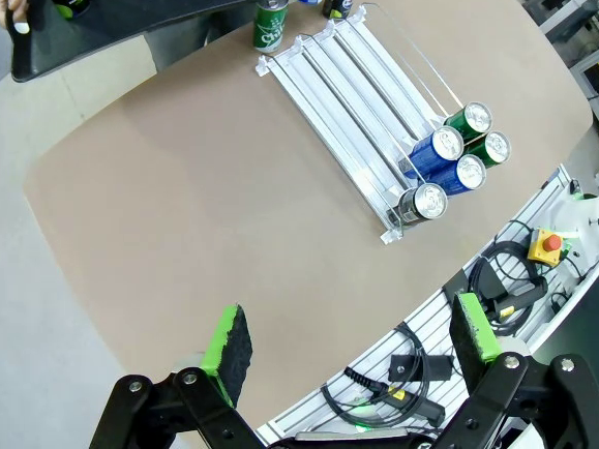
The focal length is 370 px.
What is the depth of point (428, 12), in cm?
71.8
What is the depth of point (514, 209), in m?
0.691
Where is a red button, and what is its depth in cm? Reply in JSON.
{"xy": [552, 242], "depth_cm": 75.7}
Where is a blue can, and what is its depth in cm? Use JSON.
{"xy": [440, 148], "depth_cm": 51.3}
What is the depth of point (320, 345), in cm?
58.3
